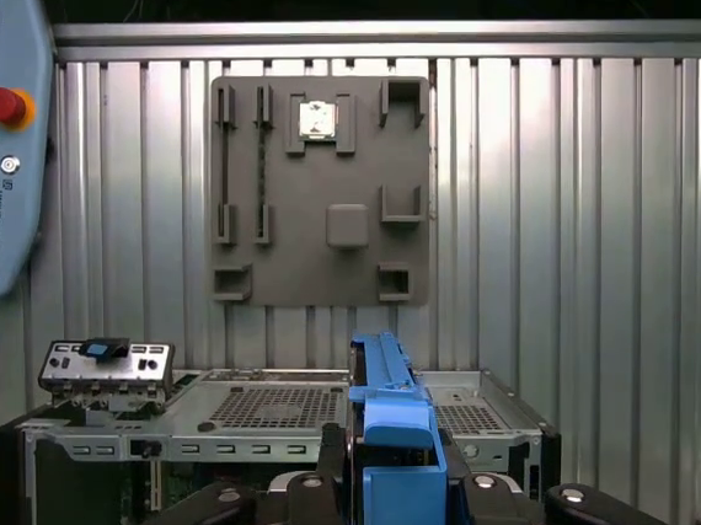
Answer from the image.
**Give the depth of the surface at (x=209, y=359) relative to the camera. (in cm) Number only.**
47.5

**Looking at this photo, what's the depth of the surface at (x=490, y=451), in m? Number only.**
0.299

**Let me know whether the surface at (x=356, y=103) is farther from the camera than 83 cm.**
No

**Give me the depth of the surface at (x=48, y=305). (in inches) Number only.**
18.8

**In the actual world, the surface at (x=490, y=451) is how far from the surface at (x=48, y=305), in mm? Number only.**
429

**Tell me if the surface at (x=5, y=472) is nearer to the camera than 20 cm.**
No

